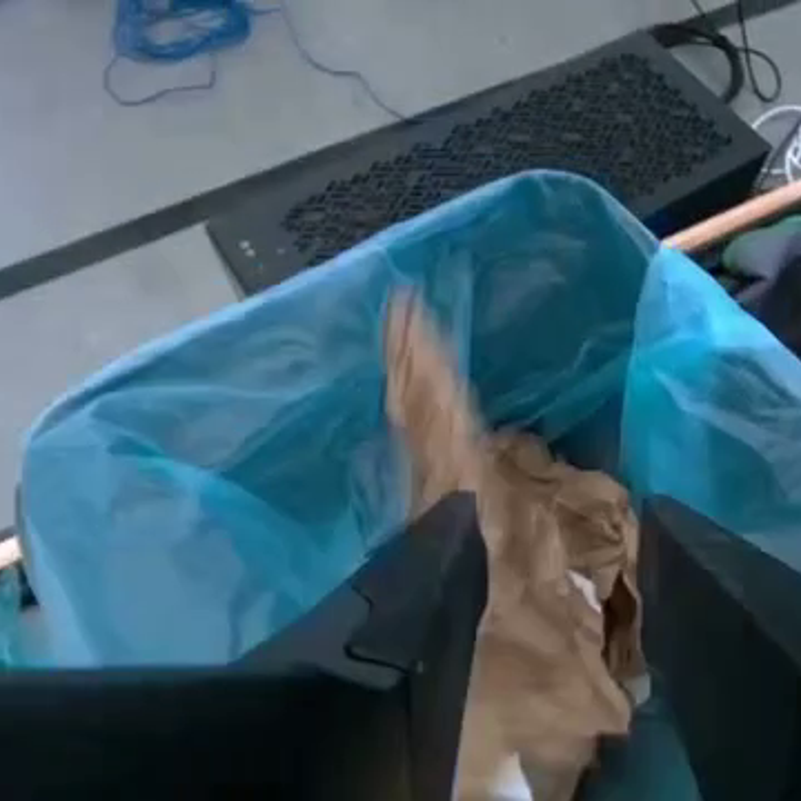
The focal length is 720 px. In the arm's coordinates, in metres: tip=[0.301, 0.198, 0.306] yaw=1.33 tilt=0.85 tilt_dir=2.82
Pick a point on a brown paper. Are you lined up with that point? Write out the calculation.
Brown paper: at (555, 646)
Going straight down, the gripper lands at: (493, 679)
Gap right in the image ~ 0.020 m
Gap up in the image ~ 0.009 m
Image right, in the arm's axes = (cos(yaw), sin(yaw)) = (cos(1.33), sin(1.33)) = (0.238, 0.971)
Image up, in the arm's axes = (-sin(yaw), cos(yaw)) = (-0.971, 0.238)
Move = gap right * image right + gap up * image up = 0.020 * (0.238, 0.971) + 0.009 * (-0.971, 0.238) = (-0.004, 0.022) m
New position = tip + move = (0.301, 0.198) + (-0.004, 0.022) = (0.297, 0.220) m
Length of the move = sqrt((-0.004)**2 + 0.022**2) = 0.022 m
Lined up (within 0.02 m)? 0.022 >= 0.02, so no
